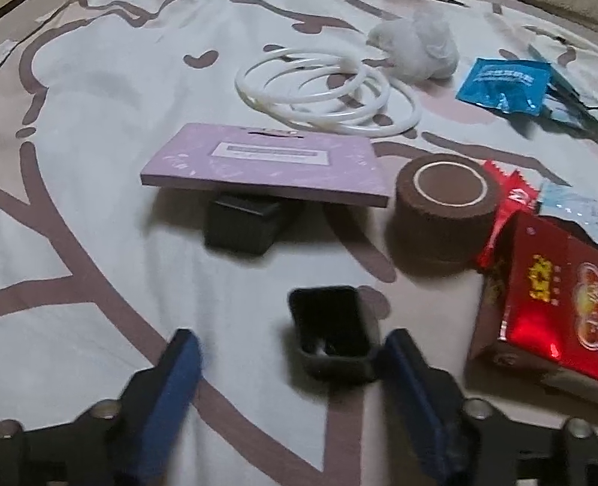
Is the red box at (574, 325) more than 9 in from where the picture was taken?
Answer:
no
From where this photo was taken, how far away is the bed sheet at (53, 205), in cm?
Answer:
approximately 14.2 cm
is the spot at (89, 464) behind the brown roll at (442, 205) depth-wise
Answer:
no
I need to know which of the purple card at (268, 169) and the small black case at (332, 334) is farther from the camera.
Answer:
the purple card
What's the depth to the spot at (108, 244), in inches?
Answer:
approximately 5.2 in
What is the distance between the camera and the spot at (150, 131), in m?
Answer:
approximately 0.172 m
